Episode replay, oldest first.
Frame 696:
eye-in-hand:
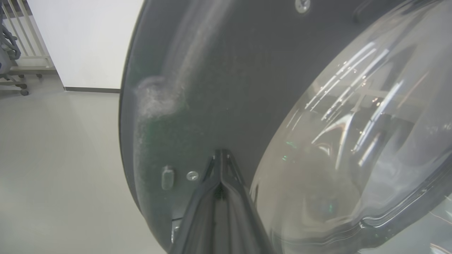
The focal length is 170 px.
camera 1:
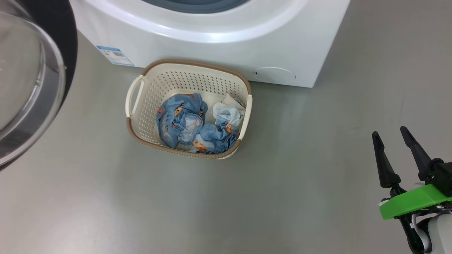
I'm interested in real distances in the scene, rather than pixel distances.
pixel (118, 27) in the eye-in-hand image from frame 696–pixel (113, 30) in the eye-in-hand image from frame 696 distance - 39 mm
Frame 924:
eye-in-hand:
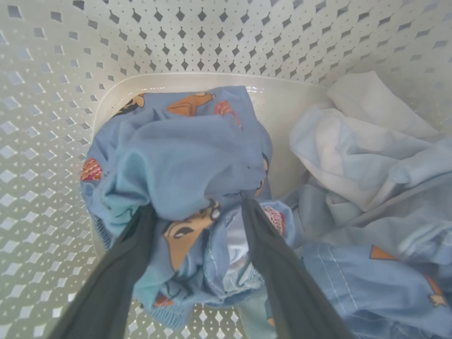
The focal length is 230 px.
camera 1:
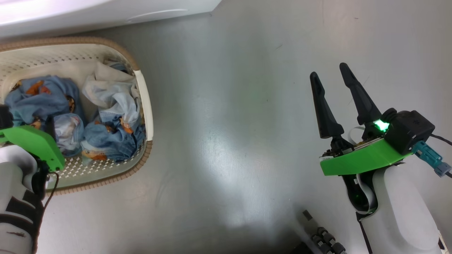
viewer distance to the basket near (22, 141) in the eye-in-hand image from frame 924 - 109 mm
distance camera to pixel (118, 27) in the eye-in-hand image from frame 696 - 875 mm
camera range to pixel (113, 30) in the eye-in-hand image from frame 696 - 886 mm
